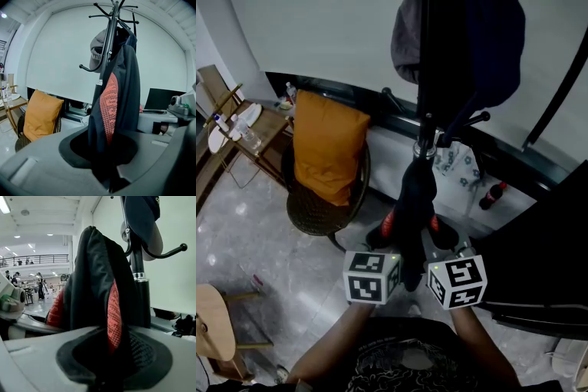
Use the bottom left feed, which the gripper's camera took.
Out of the navy cap located at column 142, row 205 and the surface at column 190, row 246, which one is the farther away?
A: the surface at column 190, row 246
B: the navy cap located at column 142, row 205
-> A
Which is nearer to us in this shot, the surface at column 136, row 220 or the surface at column 93, row 224?
A: the surface at column 136, row 220
B: the surface at column 93, row 224
-> A
Judge whether the surface at column 134, row 271 lies more than 8 centimetres away from the camera.
A: No
B: Yes
-> B
